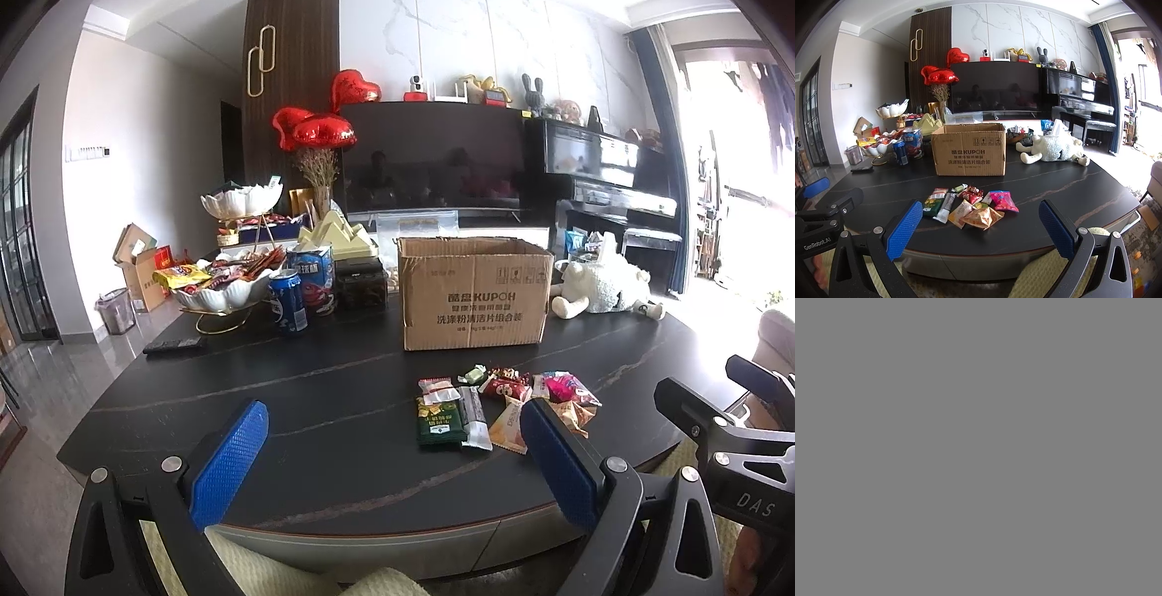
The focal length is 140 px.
Looking at this photo, what's the depth of the white plush sheep at 1054,149? Answer in centimeters. Roughly is fine. Use a full sentence.
Looking through the camera, the white plush sheep at 1054,149 is about 52 centimeters away.

Between the dark table at 1058,183 and the pink packet at 1002,200, what's closest to the camera? Use a full sentence.
Of the dark table at 1058,183 and the pink packet at 1002,200, nearest the camera position is the pink packet.

Let me know whether the orange packet at 983,216 is farther from the camera than 60 centimeters.
no

